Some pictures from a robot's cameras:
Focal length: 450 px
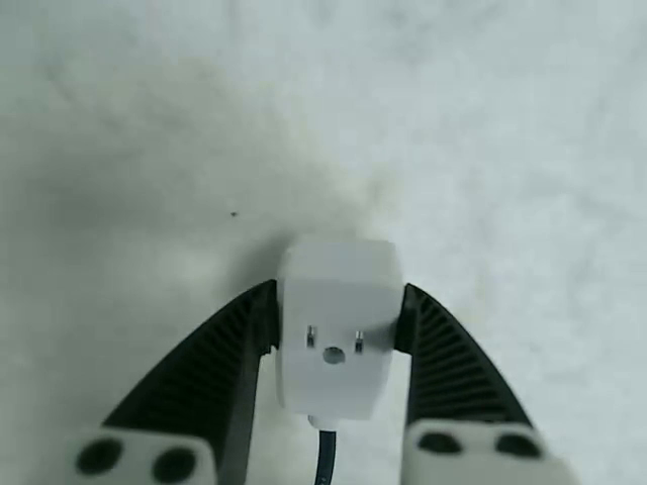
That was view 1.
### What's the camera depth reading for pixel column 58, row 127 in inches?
5.4

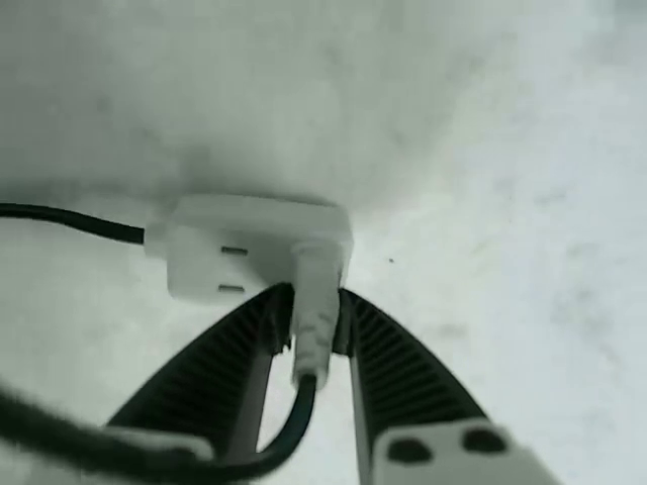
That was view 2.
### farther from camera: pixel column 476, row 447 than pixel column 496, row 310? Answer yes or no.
no

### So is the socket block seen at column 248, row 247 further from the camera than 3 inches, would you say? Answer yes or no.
yes

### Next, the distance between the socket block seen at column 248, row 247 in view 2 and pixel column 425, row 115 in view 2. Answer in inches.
2.3

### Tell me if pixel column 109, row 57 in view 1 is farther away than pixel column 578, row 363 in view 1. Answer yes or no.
no

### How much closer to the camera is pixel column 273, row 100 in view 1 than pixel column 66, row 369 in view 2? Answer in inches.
1.3

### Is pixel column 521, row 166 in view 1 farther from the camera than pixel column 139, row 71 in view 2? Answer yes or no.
yes

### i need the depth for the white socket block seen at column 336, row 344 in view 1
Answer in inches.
5.0

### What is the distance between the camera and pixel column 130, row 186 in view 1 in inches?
5.7

